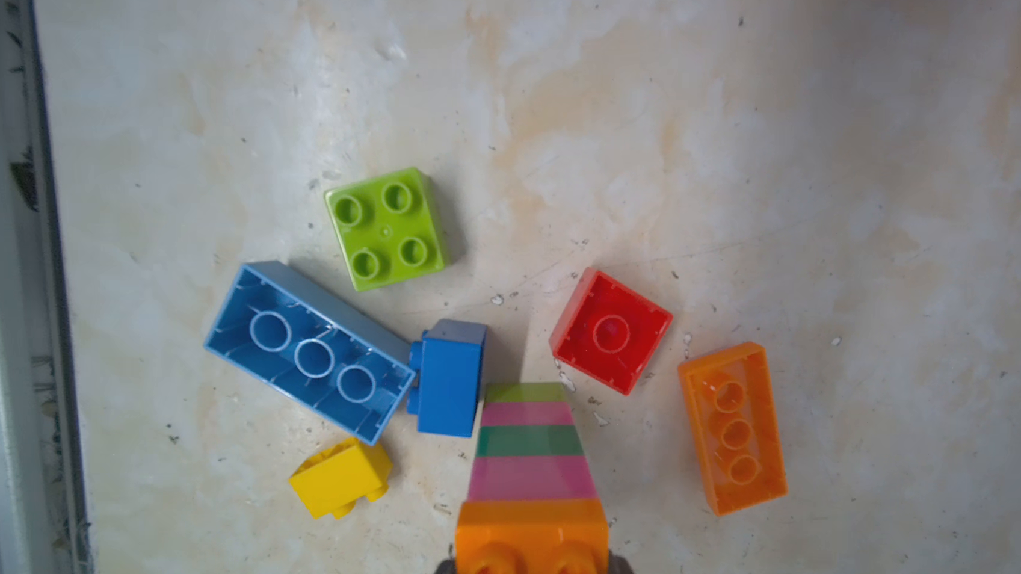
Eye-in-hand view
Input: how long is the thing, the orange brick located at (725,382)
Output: 6.1 cm
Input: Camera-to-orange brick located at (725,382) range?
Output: 15.0 cm
